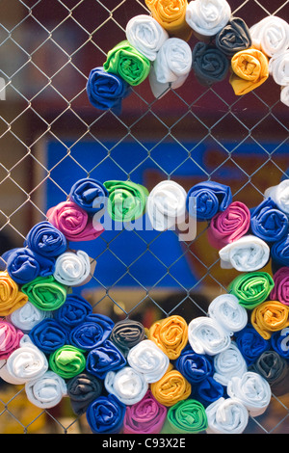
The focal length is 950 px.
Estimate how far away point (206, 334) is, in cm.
149.7
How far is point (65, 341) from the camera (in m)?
1.496
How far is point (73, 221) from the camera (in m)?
1.493
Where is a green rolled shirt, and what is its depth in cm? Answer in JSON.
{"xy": [127, 64], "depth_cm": 149.6}
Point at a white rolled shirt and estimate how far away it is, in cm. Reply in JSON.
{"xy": [167, 205], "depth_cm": 150.2}
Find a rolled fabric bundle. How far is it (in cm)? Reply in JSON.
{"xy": [170, 66], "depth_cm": 150.6}
